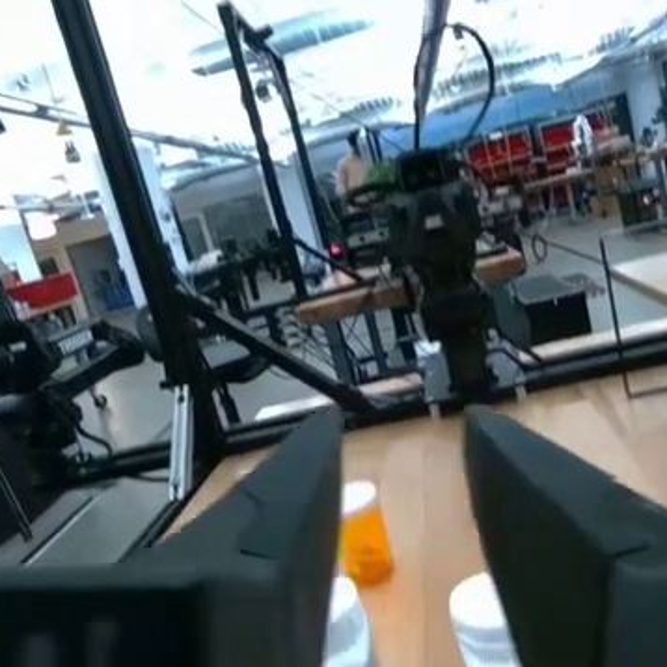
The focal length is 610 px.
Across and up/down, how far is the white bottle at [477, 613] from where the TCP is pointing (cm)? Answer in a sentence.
In the plane normal to the approach direction, the tool must move to align with the white bottle at [477, 613] by 4.2 cm to the right and 15.5 cm down.
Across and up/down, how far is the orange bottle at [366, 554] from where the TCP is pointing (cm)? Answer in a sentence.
In the plane normal to the approach direction, the tool must move to align with the orange bottle at [366, 554] by 0.5 cm to the left and 25.8 cm down.
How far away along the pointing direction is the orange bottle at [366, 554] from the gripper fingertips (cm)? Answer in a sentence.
Ignoring sideways offset, the orange bottle at [366, 554] is ahead of the fingertips along the gripper's axis by 26.8 cm.
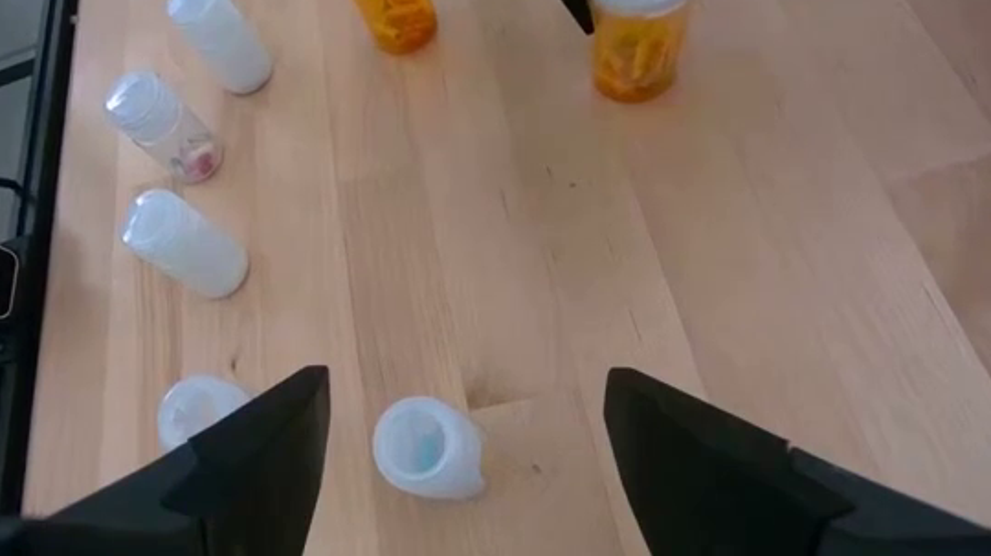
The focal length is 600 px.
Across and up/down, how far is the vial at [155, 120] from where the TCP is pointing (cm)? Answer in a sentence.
In the plane normal to the approach direction, the tool must move to align with the vial at [155, 120] by 14.6 cm to the left and 3.0 cm up.
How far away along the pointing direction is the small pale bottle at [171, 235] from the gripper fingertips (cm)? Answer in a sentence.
Ignoring sideways offset, the small pale bottle at [171, 235] is ahead of the fingertips along the gripper's axis by 16.0 cm.
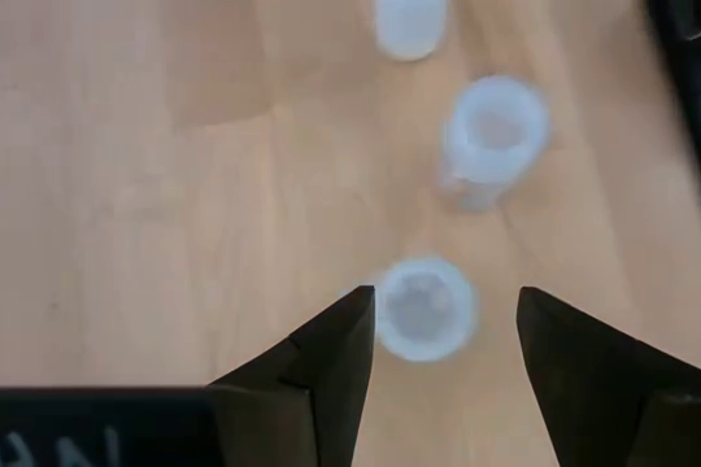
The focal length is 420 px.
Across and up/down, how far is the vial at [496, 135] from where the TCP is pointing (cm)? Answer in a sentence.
In the plane normal to the approach direction, the tool must move to align with the vial at [496, 135] by 1.7 cm to the right and 4.0 cm up.
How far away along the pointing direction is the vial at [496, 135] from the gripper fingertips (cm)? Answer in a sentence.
Ignoring sideways offset, the vial at [496, 135] is ahead of the fingertips along the gripper's axis by 3.9 cm.
